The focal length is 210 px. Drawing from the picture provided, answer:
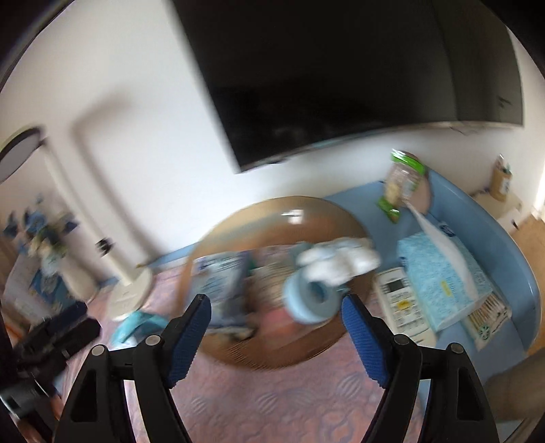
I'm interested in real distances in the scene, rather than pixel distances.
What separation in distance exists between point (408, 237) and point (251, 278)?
0.230 meters

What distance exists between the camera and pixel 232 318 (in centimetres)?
22.9

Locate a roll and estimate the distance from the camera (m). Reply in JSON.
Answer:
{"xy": [308, 300], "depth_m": 0.230}

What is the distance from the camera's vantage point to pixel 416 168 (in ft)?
0.998

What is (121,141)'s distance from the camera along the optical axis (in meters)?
0.306

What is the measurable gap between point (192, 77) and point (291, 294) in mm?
386

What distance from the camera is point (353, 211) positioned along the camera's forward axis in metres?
0.405

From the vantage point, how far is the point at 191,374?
9.68 inches

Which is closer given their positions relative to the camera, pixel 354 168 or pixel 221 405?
pixel 221 405

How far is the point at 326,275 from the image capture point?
218 mm

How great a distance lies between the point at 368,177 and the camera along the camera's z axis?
455mm

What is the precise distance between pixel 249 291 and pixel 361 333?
0.197 meters

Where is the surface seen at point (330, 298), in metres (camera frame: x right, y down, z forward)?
(0.066, 0.068, 0.236)

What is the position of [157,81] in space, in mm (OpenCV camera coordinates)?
(-211, -287, 253)

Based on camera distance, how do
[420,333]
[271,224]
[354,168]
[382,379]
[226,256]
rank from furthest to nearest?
[354,168]
[271,224]
[226,256]
[420,333]
[382,379]

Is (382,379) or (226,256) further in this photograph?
(226,256)

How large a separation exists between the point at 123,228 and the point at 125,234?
0.021 meters

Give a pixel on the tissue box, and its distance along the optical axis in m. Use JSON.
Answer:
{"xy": [442, 272], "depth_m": 0.198}

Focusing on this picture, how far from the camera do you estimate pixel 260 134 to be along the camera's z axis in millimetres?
272
